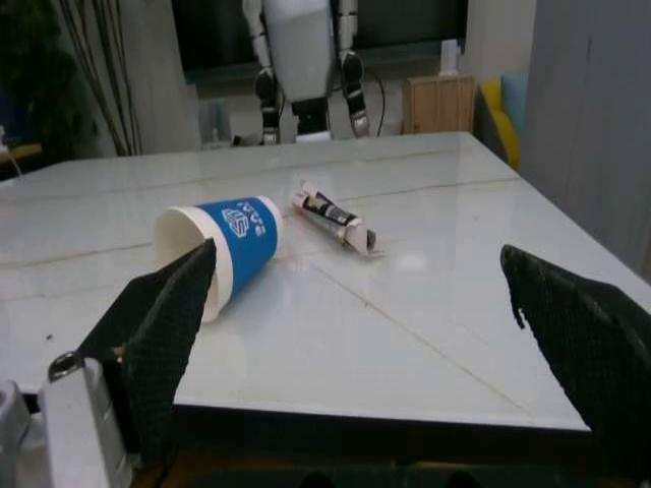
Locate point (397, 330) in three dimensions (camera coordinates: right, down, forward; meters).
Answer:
(0.061, 0.054, 0.275)

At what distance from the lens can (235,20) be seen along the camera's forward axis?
7.496ft

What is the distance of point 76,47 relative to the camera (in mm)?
2301

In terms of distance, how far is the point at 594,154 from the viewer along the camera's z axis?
3.575 ft

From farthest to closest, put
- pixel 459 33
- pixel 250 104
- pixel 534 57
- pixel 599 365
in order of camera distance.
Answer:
1. pixel 250 104
2. pixel 459 33
3. pixel 534 57
4. pixel 599 365

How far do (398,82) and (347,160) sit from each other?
1.828 m

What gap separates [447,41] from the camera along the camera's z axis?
6.912 ft

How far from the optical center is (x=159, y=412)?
3.14 inches

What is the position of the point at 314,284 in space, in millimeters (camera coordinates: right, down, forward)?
(-10, 31, 346)

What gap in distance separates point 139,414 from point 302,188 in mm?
454

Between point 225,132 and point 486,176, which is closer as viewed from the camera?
point 486,176

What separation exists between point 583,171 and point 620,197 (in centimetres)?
18.6

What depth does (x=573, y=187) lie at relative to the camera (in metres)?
1.206

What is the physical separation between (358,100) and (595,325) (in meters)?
1.041

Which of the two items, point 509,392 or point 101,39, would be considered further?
point 101,39

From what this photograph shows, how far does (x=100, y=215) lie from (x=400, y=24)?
208.5cm

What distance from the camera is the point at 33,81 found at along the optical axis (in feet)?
7.368

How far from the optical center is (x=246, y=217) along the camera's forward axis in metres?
0.335

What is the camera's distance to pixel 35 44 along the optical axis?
222.9 centimetres

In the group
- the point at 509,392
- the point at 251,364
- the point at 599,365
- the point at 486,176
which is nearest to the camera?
the point at 599,365

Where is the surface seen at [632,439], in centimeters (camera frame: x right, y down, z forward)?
(6.8, 3.2, 7.2)

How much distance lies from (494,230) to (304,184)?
0.273 metres
